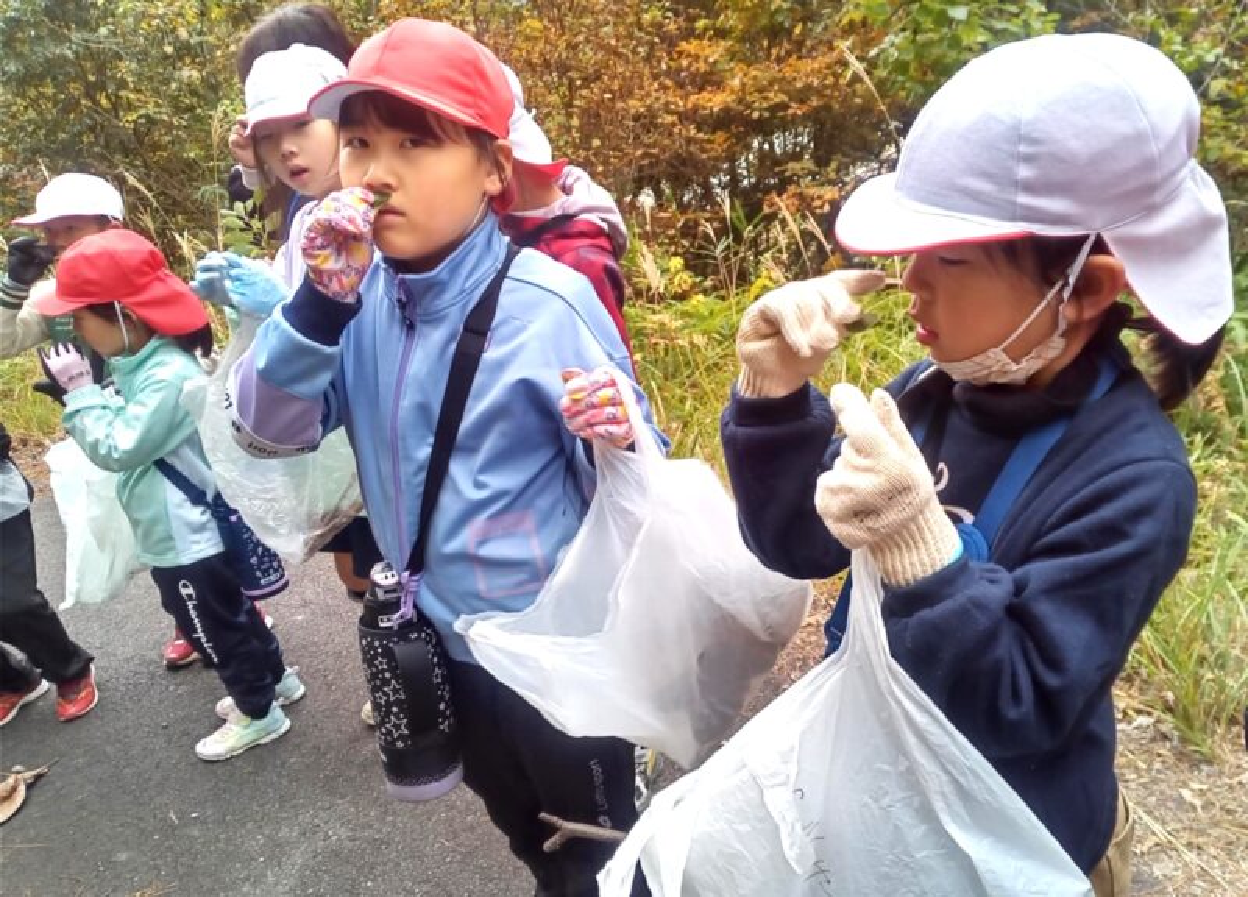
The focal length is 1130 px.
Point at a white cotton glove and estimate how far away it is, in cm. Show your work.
Pixel: (883, 492)
Opposite edges: (841, 384), (918, 581)
Apparent span = √((918 - 841)² + (581 - 384)²) = 212 px
Actual span ≈ 13.8 cm
Depth = focal length · actual span / apparent span = 1130 · 13.8 / 212 = 73.6 cm
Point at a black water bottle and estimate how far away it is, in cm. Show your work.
Pixel: (409, 693)
Opposite edges: (381, 562), (431, 799)
Apparent span = √((431 - 381)² + (799 - 562)²) = 242 px
Actual span ≈ 23.6 cm
Depth = focal length · actual span / apparent span = 1130 · 23.6 / 242 = 110.2 cm
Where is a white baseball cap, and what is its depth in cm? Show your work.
Pixel: (1063, 172)
Opposite edges: (907, 141), (1222, 203)
Apparent span = √((1222 - 907)² + (203 - 141)²) = 321 px
Actual span ≈ 21.7 cm
Depth = focal length · actual span / apparent span = 1130 · 21.7 / 321 = 76.4 cm
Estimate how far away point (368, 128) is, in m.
1.013
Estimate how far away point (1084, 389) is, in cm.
80.8
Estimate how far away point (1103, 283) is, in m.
0.773
